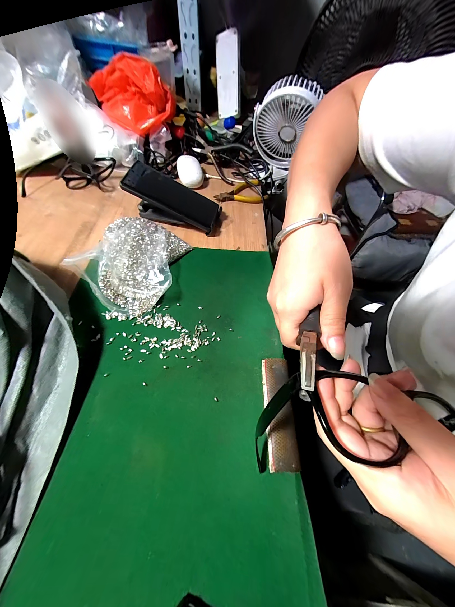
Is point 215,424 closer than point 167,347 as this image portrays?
Yes

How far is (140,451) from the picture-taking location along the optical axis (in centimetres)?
21.2

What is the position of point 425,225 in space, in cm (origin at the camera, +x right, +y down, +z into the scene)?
(95.4, -37.4, 94.1)

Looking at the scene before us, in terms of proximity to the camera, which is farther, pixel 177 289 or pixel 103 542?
pixel 177 289

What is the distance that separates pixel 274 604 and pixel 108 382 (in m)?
0.257

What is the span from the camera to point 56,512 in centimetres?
18.5

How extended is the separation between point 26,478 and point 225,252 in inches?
14.63

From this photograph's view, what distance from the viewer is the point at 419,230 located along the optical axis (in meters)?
0.949

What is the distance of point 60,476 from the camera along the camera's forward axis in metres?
0.198

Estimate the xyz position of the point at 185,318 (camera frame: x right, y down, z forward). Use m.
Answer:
(-0.063, 0.023, 0.288)

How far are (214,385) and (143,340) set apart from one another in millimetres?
114

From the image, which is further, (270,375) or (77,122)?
(77,122)

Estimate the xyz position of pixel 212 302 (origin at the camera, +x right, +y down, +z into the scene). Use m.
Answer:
(-0.024, -0.002, 0.310)

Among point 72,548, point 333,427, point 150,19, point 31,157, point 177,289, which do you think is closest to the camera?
point 333,427

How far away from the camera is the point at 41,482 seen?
0.192m

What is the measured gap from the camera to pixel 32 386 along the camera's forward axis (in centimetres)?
21.9

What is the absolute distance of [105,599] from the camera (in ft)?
0.528

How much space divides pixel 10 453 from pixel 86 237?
32.0cm

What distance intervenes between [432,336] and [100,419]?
0.340m

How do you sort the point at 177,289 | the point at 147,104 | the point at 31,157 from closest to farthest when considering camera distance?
1. the point at 177,289
2. the point at 31,157
3. the point at 147,104

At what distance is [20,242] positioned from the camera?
34.3 centimetres

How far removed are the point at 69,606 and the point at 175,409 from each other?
0.156 m

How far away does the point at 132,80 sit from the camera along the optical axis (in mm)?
416
